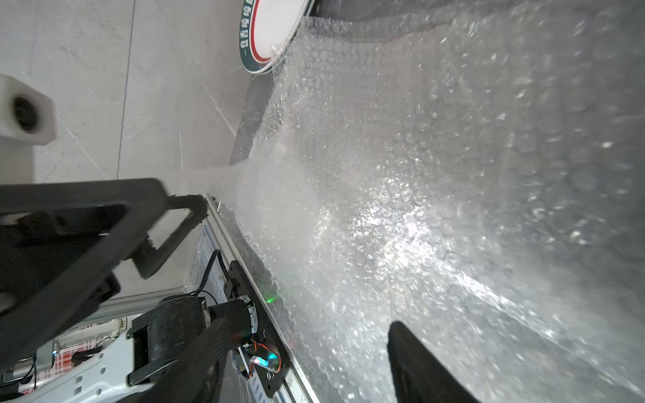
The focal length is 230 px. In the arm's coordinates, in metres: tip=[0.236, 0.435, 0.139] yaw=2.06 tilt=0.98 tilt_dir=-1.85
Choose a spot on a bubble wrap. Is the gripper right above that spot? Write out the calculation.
Bubble wrap: at (433, 195)
Where the gripper would land: (427, 289)
Error right in the image: about 0.010 m
Error up in the image: about 0.067 m
Image right, in the arm's axes = (cos(yaw), sin(yaw)) = (cos(2.06), sin(2.06)) = (-0.470, 0.883)
Image up, in the arm's axes = (-sin(yaw), cos(yaw)) = (-0.883, -0.470)
Move = error right * image right + error up * image up = 0.010 * (-0.470, 0.883) + 0.067 * (-0.883, -0.470) = (-0.064, -0.023) m
Target = tip + move = (0.236, 0.435) + (-0.064, -0.023) = (0.172, 0.412) m
Distance to move = sqrt((-0.064)^2 + (-0.023)^2) = 0.068 m
Lined up (within 0.02 m)? 0.068 >= 0.02, so no
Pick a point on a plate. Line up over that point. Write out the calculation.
Plate: at (269, 20)
Where the gripper would land: (427, 289)
Error right in the image: about -0.201 m
Error up in the image: about 0.352 m
Image right, in the arm's axes = (cos(yaw), sin(yaw)) = (cos(2.06), sin(2.06)) = (-0.470, 0.883)
Image up, in the arm's axes = (-sin(yaw), cos(yaw)) = (-0.883, -0.470)
Move = error right * image right + error up * image up = -0.201 * (-0.470, 0.883) + 0.352 * (-0.883, -0.470) = (-0.216, -0.343) m
Target = tip + move = (0.236, 0.435) + (-0.216, -0.343) = (0.020, 0.092) m
Distance to move = sqrt((-0.216)^2 + (-0.343)^2) = 0.405 m
Already lined up (within 0.02 m)? 0.405 >= 0.02, so no
